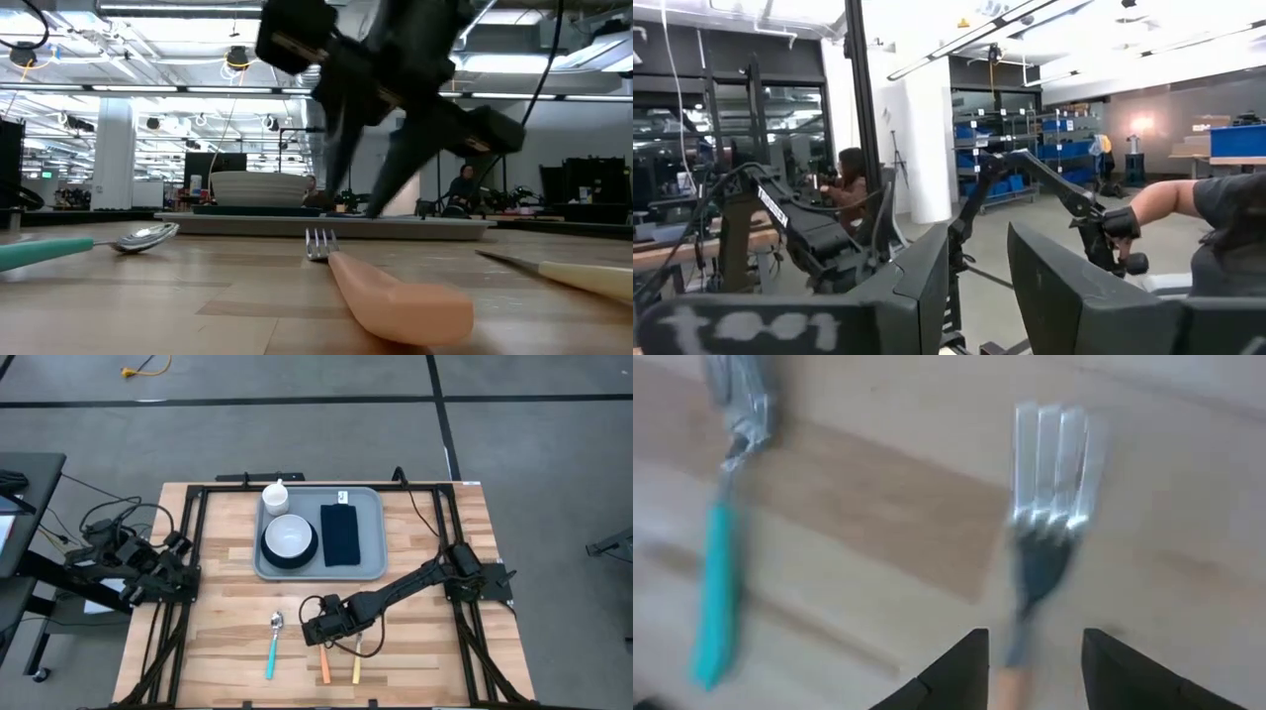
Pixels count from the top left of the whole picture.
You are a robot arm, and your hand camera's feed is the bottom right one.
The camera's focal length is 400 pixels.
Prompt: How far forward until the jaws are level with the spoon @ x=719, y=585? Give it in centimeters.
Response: 8.4 cm.

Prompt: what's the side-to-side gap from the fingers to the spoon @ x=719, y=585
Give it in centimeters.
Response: 14.9 cm to the left.

